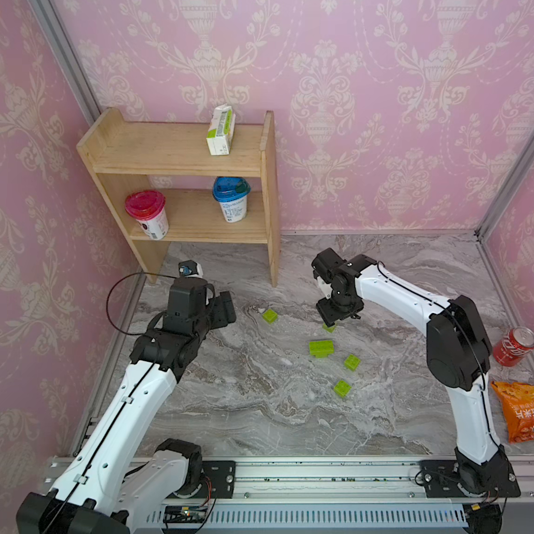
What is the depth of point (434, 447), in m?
0.797
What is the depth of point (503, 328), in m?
0.989
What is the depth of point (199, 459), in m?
0.669
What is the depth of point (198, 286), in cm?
58.6
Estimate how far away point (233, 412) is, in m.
0.848
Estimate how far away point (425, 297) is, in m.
0.587
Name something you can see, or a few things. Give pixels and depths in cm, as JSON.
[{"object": "green lego brick", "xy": [270, 316], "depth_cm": 99.8}, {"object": "green lego brick", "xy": [352, 362], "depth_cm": 90.5}, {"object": "green lego brick", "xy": [342, 388], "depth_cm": 86.8}, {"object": "blue lid cup", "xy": [232, 198], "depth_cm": 88.1}, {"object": "red soda can", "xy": [520, 341], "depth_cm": 84.2}, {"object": "orange snack bag", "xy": [530, 415], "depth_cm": 79.1}]
